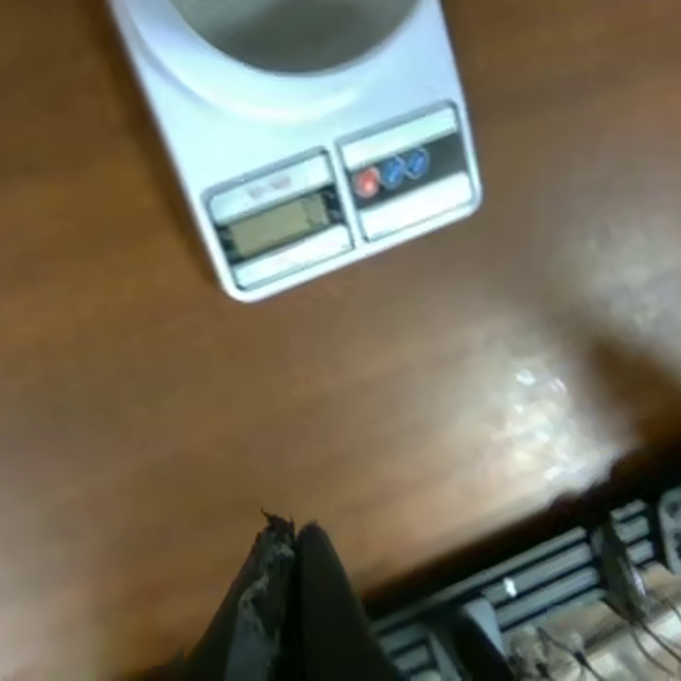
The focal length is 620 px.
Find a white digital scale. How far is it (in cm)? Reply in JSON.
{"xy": [307, 95], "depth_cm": 29.3}
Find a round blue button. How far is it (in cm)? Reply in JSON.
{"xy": [415, 159], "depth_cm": 32.8}
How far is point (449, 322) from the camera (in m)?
0.376
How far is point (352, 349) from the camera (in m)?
0.366
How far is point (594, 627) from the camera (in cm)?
43.9
